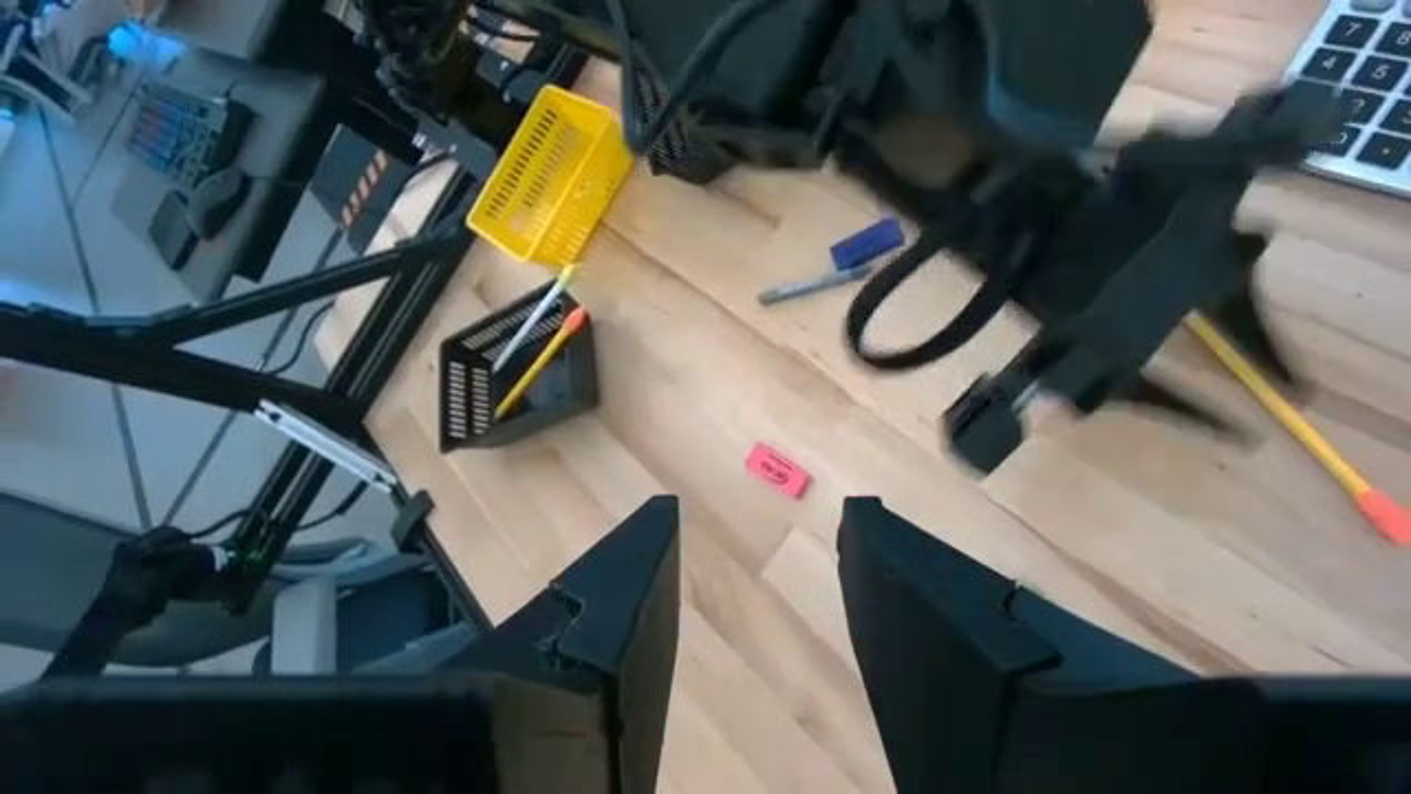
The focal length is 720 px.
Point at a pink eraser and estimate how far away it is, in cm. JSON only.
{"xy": [777, 470], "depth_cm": 49.6}
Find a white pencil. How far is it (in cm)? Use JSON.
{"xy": [569, 272], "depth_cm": 57.6}
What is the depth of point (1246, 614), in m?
0.342
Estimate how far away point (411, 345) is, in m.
0.786
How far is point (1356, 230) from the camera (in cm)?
35.8
